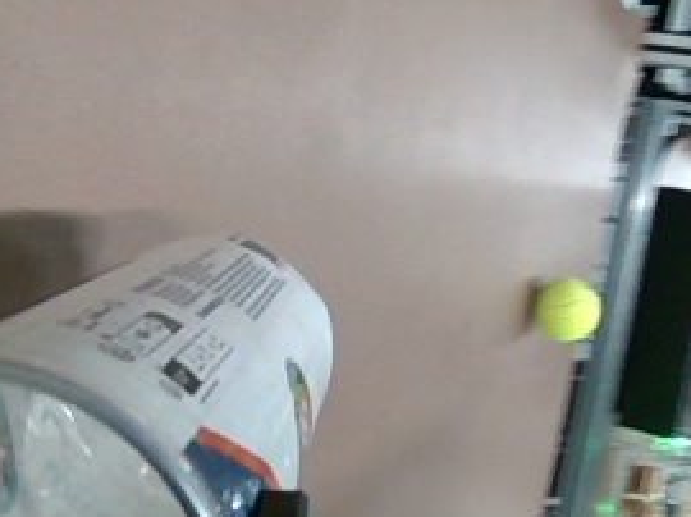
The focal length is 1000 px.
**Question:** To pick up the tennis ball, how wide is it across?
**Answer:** My estimate is 0.066 meters.

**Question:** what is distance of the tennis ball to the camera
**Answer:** Roughly 1.036 meters from the viewpoint.

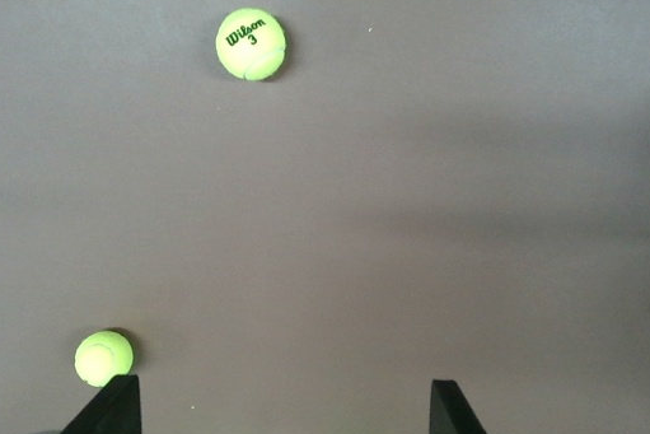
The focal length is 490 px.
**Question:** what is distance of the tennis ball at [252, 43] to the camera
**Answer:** Roughly 0.466 meters from the viewpoint.

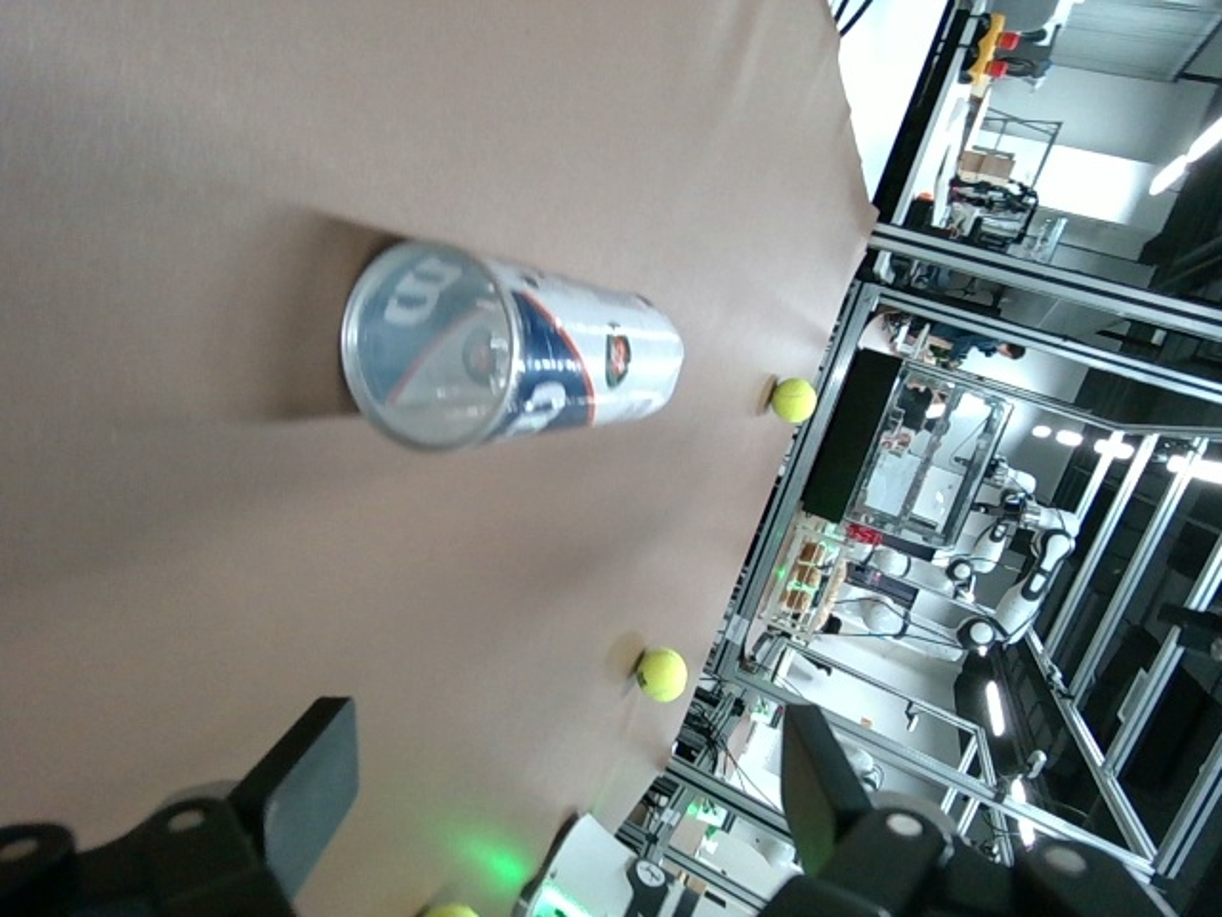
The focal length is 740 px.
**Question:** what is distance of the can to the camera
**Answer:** Roughly 0.264 meters from the viewpoint.

